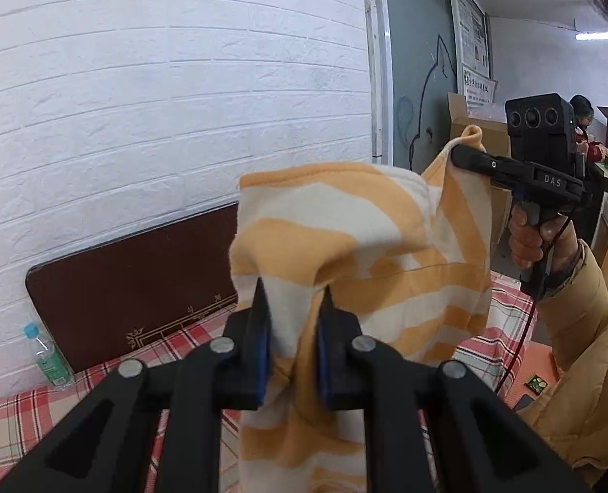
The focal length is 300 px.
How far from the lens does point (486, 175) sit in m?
0.228

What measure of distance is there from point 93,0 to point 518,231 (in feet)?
2.500

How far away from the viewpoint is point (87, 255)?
1.519 ft

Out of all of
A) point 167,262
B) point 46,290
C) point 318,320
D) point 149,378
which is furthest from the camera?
point 167,262

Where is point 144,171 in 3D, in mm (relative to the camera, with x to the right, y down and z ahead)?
(-314, -141, 516)

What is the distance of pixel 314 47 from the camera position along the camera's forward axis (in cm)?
70.3

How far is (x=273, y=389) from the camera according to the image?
0.316 ft

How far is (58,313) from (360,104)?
1.030m

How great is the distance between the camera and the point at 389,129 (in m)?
0.989

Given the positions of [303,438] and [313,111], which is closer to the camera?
[303,438]

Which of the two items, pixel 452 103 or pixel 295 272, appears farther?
pixel 452 103

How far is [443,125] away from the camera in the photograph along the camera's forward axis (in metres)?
1.386

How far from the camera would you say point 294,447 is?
10.2cm

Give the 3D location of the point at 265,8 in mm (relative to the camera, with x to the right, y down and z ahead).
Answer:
(-90, -583, 562)

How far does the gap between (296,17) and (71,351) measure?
984 mm

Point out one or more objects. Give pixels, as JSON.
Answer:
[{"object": "bed", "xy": [1, 422]}]

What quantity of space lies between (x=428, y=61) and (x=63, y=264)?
155.8cm

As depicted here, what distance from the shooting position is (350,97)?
86.0cm
